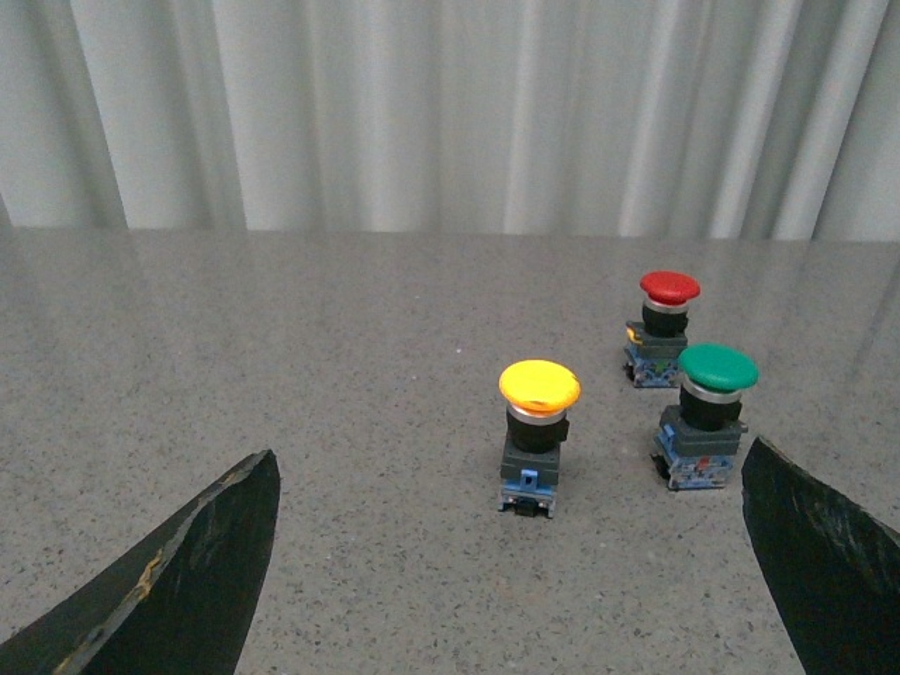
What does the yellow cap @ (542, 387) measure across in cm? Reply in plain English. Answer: A gripper closing on the yellow cap @ (542, 387) needs an opening of about 3.8 cm.
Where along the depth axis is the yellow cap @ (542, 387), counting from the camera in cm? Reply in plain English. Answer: Looking through the camera, the yellow cap @ (542, 387) is about 26.5 cm away.
